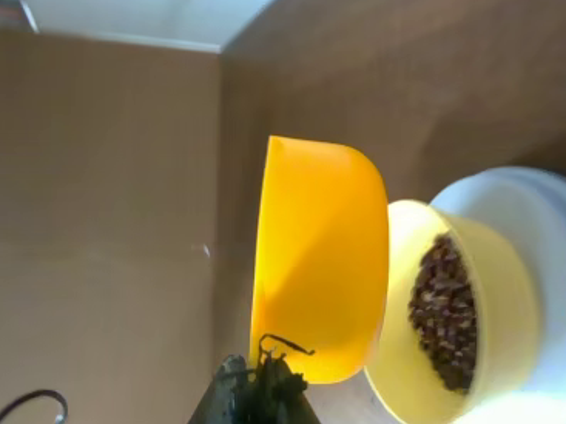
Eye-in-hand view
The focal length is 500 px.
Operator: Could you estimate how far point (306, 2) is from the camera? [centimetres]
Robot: 61.8 cm
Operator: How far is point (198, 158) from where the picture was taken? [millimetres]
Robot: 1028 mm
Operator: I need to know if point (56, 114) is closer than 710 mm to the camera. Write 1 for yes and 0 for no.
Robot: 0
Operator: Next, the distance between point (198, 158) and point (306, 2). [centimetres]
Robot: 48.1 cm
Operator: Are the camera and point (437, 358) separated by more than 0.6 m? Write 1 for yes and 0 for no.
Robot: 0
